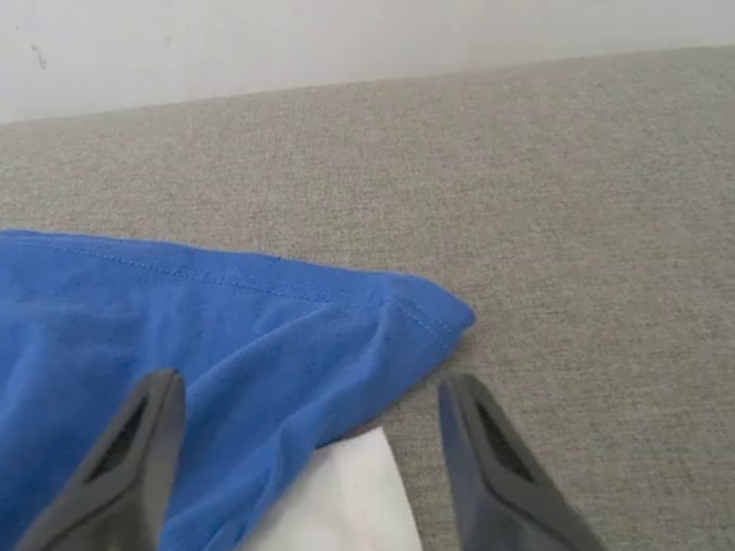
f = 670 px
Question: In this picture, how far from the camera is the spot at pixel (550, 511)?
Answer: Around 8.3 cm

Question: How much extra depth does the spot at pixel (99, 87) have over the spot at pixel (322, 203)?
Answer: Around 24.0 cm

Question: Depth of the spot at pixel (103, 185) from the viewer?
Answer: Around 32.8 cm

